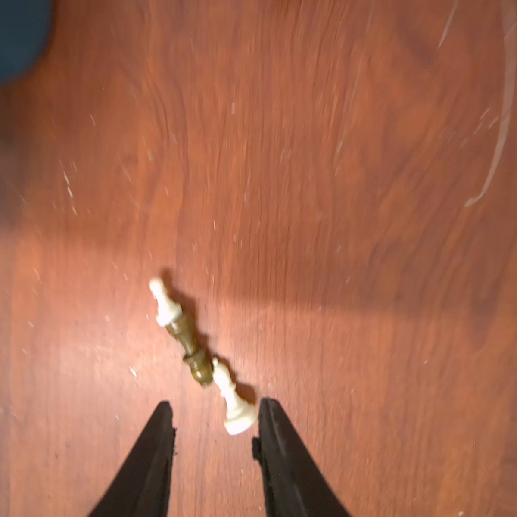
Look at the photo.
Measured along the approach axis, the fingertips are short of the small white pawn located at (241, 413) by 5.3 centimetres.
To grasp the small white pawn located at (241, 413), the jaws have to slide right.
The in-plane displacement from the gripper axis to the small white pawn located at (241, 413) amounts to 1.1 centimetres right and 6.8 centimetres down.
